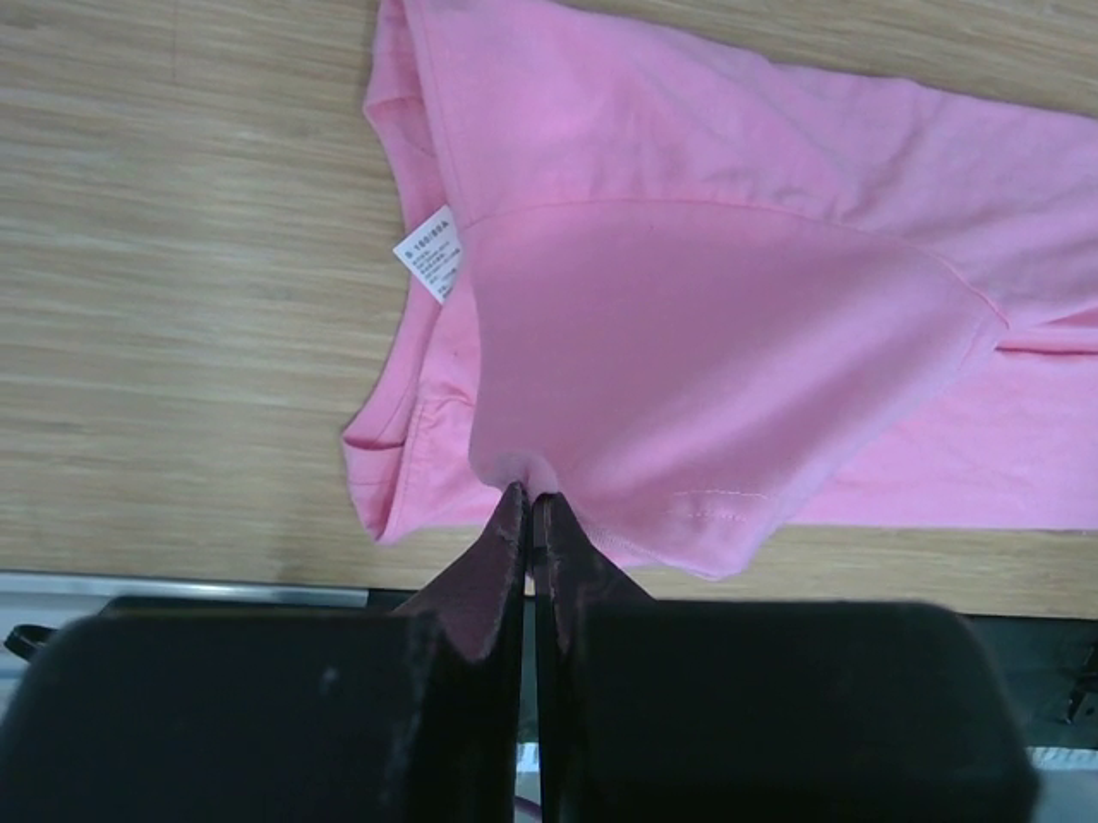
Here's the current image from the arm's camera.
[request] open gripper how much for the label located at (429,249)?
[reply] roughly 2.5 cm
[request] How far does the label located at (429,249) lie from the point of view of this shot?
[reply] roughly 29.3 cm
